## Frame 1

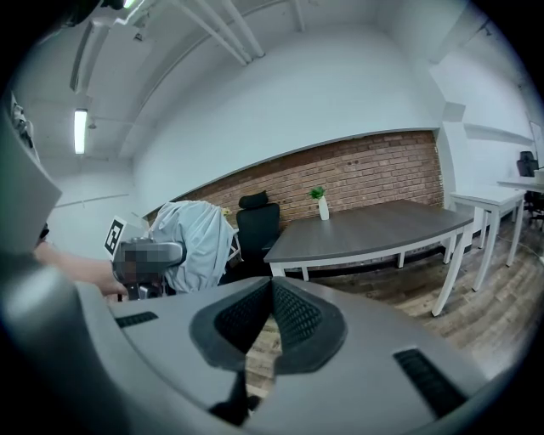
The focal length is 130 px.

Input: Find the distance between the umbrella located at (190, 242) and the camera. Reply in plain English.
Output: I'd estimate 14.8 centimetres.
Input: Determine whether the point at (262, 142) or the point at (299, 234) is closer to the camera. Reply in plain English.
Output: It's the point at (299, 234).
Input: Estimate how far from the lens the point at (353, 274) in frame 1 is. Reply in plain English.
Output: Roughly 126.5 centimetres from the viewpoint.
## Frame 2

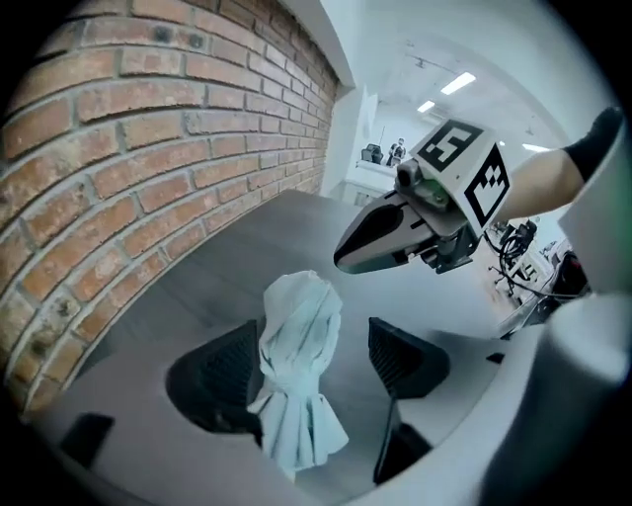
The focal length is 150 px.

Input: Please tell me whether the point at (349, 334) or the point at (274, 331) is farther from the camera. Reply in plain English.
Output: Probably the point at (349, 334).
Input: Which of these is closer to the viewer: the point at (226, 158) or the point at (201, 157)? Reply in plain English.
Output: The point at (201, 157) sits closer.
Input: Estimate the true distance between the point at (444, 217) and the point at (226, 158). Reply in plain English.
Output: About 44.6 centimetres apart.
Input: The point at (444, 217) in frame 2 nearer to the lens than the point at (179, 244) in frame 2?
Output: Yes.
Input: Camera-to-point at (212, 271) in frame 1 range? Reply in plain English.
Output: About 15.9 centimetres from the camera.
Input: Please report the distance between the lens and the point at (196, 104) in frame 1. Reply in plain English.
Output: I'd say 136.6 centimetres.
